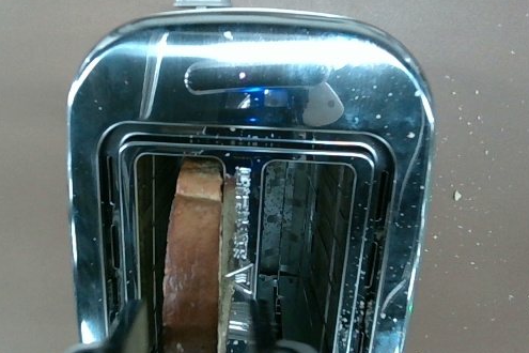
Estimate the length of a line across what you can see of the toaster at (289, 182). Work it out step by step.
Actual span ≈ 14.5 cm
Opposite edges: (69, 182), (429, 182)
Span in pixels = 429 - 69 = 360 px
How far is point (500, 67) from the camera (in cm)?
31.4
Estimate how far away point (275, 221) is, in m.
0.232
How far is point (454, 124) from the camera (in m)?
0.329
